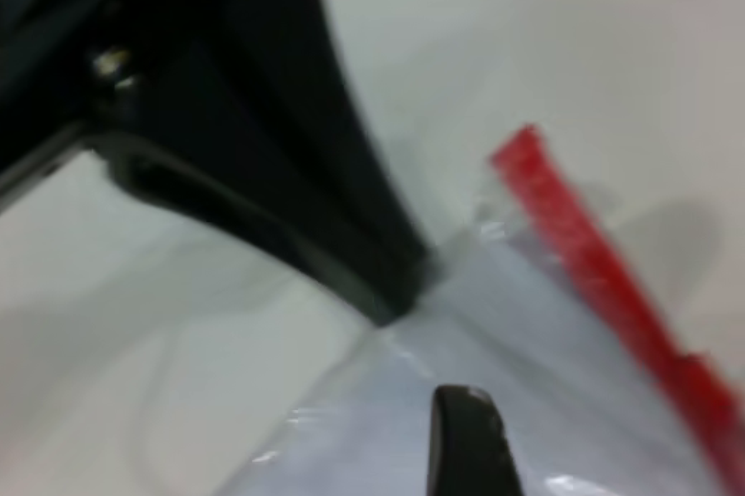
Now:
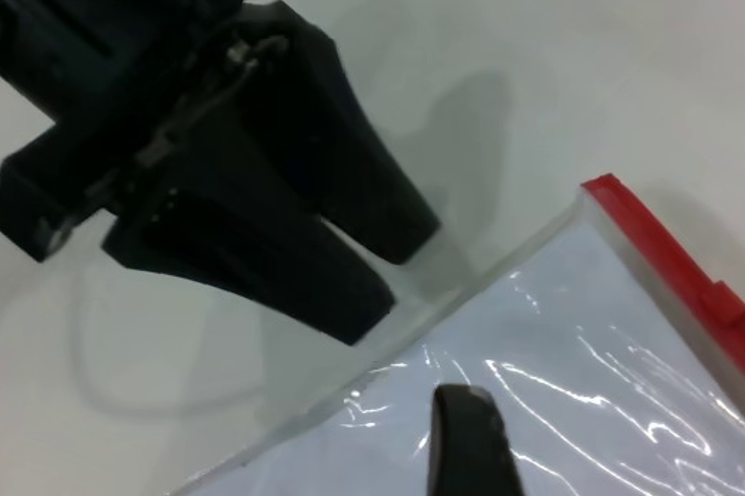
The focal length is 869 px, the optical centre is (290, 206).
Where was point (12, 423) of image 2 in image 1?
[131, 436]
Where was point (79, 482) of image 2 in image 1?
[200, 495]
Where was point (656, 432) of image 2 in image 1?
out of view
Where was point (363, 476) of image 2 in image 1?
out of view
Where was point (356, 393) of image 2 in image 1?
hidden
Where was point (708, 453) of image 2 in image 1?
out of view
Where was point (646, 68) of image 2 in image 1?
out of view
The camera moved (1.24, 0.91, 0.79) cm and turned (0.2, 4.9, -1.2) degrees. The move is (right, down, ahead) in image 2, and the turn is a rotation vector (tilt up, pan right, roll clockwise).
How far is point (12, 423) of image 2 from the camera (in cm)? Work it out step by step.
Match in image 1: (131, 436)
Lens distortion: small
Without the rotation = (131, 436) rotated by (-0.2, -4.9, 1.2) degrees = (48, 440)
Disparity in x = 48 - 12 = 36 px
Pixels from centre = 48 - 290 = -242 px
Depth = (focal length * move right - pixels from centre * move ahead) / disparity = (869 * 1.24 - (-242) * 0.79) / 36 = (1077.56 - (-191.18)) / 36 = 1268.74 / 36 = 35.2 cm
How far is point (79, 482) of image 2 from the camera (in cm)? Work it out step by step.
Match in image 1: (200, 495)
Lens distortion: small
Without the rotation = (200, 495) rotated by (-0.2, -4.9, 1.2) degrees = (118, 499)
Disparity in x = 118 - 79 = 39 px
Pixels from centre = 118 - 290 = -172 px
Depth = (focal length * move right - pixels from centre * move ahead) / disparity = (869 * 1.24 - (-172) * 0.79) / 39 = (1077.56 - (-135.88)) / 39 = 1213.44 / 39 = 31.1 cm
